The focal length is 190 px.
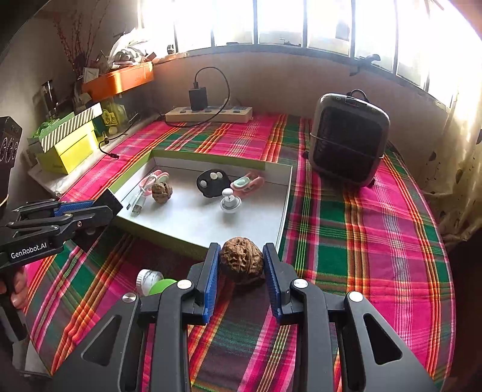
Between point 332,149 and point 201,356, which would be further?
point 332,149

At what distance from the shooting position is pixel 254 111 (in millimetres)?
532

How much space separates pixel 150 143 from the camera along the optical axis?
1.309ft

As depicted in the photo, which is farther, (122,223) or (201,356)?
(122,223)

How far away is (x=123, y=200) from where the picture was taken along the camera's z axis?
25.3 centimetres

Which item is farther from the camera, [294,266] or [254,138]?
[254,138]

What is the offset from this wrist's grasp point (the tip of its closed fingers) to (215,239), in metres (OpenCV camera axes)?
(-0.028, 0.005, 0.077)

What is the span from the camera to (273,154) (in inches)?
13.13

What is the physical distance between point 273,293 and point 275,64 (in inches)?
22.05

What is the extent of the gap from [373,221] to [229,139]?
318mm

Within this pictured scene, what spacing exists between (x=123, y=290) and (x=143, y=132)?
1.498 feet

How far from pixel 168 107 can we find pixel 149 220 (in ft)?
1.801

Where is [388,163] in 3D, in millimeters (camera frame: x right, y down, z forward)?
(356, -93, 330)

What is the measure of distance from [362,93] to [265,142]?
22.2cm

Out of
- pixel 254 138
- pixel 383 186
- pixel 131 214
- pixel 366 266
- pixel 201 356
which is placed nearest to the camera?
pixel 201 356

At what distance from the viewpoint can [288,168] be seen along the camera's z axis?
24.4 cm

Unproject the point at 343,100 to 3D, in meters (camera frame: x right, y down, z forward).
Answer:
(0.144, -0.141, 0.199)

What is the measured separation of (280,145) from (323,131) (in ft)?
0.410

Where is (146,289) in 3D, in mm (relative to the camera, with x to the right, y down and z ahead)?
(-84, 78, 139)

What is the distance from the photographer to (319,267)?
17.5cm

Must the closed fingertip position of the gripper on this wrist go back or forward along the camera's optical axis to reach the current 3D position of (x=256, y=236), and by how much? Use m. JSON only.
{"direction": "forward", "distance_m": 0.077}

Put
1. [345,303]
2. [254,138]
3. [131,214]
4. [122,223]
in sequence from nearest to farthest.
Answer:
[345,303] → [122,223] → [131,214] → [254,138]

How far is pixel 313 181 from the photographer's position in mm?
275

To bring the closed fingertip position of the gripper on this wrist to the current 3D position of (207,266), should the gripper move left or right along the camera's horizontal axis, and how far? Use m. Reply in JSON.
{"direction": "left", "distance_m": 0.018}

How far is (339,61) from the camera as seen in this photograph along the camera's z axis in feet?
1.117

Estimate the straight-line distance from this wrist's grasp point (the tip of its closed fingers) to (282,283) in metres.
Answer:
0.053

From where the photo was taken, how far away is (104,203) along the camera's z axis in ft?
0.485
